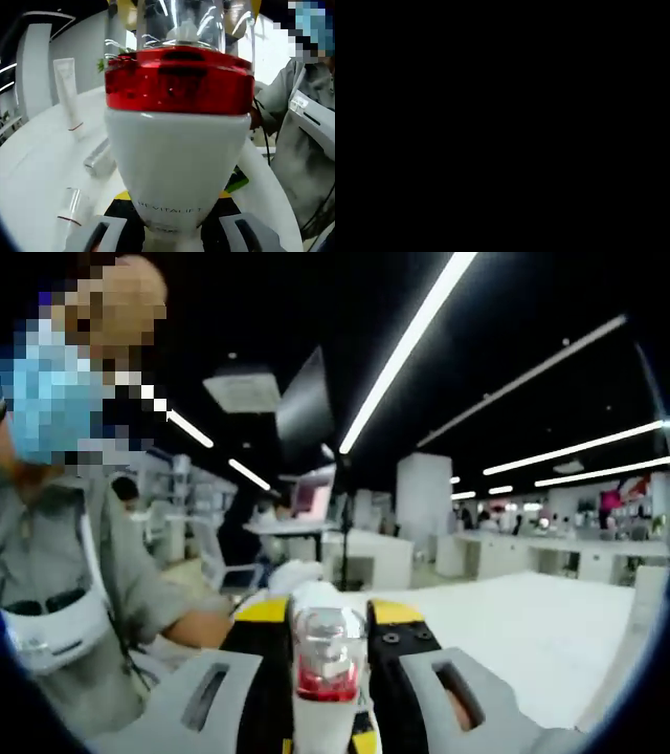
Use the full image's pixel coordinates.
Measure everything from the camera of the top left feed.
Say the depth of the small silver tube at x=99, y=158.
It's about 5.7 inches away.
Please report the distance between the lens and the white squeeze tube at x=69, y=93.
Estimated at 7.3 inches.
What depth would a depth sensor at the camera report for point x=118, y=187?
Its depth is about 5.3 inches.
Which one's nearer, point x=258, y=74 or point x=102, y=74?
Pretty sure it's point x=258, y=74.
